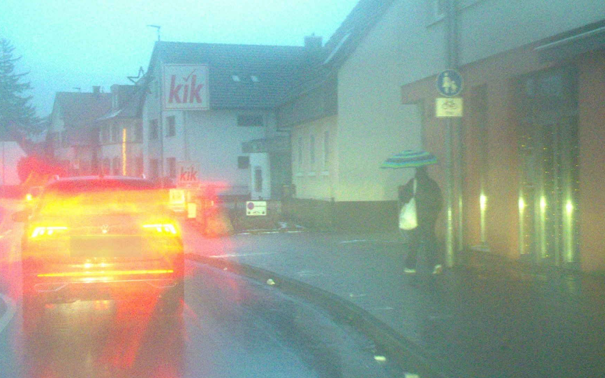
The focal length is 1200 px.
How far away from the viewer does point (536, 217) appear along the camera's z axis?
63.8ft

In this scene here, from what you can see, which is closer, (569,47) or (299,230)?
(569,47)

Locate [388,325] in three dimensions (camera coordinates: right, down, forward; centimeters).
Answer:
(80, 127, 1118)

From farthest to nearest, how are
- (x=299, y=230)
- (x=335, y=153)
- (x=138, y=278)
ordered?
1. (x=335, y=153)
2. (x=299, y=230)
3. (x=138, y=278)

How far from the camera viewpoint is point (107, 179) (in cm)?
1279

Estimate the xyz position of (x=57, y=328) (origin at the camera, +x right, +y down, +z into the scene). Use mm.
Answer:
(-2535, 1438, 12350)

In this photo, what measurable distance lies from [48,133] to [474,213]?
1085cm

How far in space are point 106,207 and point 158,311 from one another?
47.6 inches

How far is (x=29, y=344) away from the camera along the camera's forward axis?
12258 millimetres

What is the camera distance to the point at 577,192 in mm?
17316

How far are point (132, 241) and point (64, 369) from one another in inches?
58.6

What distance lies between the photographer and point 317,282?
636 inches

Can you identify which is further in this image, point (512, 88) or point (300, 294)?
point (512, 88)

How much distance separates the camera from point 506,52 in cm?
1987

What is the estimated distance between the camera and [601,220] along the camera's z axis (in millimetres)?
16115

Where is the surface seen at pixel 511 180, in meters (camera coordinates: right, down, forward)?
(3.44, -0.13, 19.69)

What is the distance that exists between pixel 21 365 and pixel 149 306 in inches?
56.5

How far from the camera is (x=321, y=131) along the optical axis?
39323mm

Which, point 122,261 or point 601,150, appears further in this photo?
point 601,150

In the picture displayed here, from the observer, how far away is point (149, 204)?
1264 centimetres

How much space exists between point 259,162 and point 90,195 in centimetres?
5885

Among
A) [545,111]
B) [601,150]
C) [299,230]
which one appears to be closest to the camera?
[601,150]

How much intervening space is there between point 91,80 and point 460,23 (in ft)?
36.4
